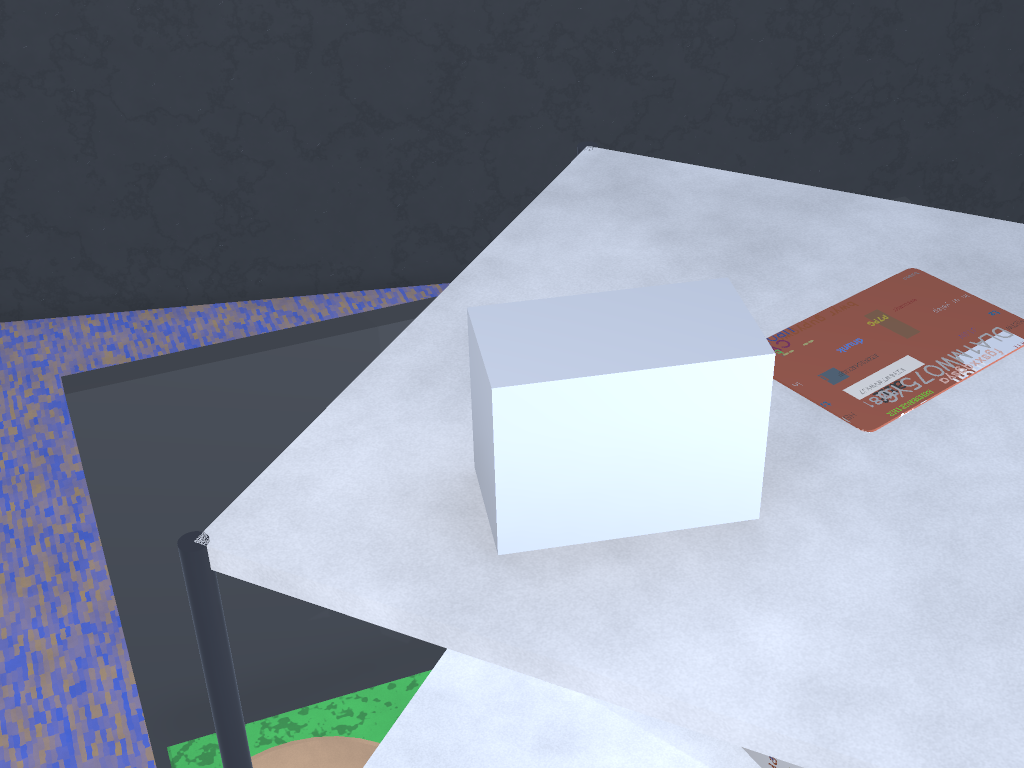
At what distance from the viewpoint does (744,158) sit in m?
3.090

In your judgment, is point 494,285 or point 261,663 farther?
point 261,663

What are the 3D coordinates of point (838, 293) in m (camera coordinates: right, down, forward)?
(0.109, -0.030, 0.472)

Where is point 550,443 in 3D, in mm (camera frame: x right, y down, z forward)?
(10, 15, 350)

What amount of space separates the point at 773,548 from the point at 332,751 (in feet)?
1.829

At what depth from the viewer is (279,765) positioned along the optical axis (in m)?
0.859

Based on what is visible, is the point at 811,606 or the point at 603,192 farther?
the point at 603,192

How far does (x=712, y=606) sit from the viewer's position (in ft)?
1.148

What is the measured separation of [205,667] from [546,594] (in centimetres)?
10.7

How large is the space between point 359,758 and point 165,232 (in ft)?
7.549

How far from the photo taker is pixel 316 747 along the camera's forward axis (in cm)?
86.2

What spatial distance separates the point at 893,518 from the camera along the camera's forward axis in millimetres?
376

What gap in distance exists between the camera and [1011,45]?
3.025 meters

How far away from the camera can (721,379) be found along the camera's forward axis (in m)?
0.349

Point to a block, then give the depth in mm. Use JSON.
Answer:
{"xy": [618, 413], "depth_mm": 349}

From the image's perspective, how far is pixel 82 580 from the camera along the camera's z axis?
2.375m

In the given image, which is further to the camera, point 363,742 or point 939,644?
point 363,742

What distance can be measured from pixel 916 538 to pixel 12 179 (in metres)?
2.799
